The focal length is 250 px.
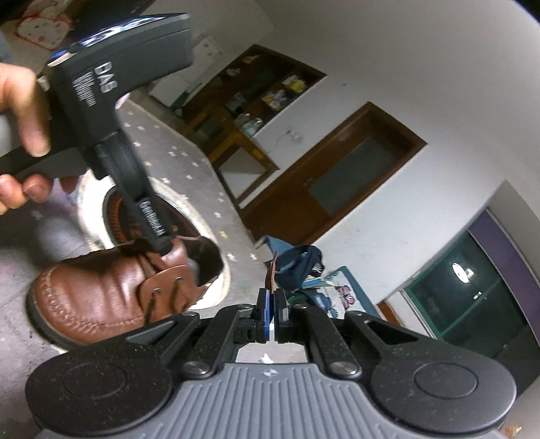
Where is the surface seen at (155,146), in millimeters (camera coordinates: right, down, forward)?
(-306, -234, 589)

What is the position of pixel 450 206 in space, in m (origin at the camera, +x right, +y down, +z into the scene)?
(1.509, -0.231, 1.703)

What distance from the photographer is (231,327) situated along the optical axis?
8.0 centimetres

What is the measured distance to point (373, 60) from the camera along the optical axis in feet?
7.835

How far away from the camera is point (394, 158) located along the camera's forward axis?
7.487 feet

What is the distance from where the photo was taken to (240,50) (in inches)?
148.74

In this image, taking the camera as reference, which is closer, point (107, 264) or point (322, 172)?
point (107, 264)

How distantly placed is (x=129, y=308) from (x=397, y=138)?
8.744 feet

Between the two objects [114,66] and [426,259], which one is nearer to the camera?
[114,66]

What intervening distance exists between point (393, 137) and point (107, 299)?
107.13 inches

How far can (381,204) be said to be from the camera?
6.659 ft

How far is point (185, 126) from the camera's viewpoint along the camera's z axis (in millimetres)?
3705

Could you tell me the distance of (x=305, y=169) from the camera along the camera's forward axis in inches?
103.23

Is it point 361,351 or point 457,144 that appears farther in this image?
point 457,144

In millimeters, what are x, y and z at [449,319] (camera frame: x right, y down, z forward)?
(1813, 865, 1960)

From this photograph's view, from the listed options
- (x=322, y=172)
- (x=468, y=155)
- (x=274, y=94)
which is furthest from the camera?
(x=274, y=94)

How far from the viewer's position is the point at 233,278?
1.569 feet

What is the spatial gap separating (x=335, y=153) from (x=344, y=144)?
0.465 feet

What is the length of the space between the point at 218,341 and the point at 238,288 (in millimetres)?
407

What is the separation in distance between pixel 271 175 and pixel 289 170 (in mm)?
222

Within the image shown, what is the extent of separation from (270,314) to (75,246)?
24.3cm

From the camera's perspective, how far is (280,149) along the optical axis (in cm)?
275.4

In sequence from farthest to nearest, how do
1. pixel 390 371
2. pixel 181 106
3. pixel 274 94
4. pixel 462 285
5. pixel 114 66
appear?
pixel 181 106, pixel 274 94, pixel 462 285, pixel 114 66, pixel 390 371
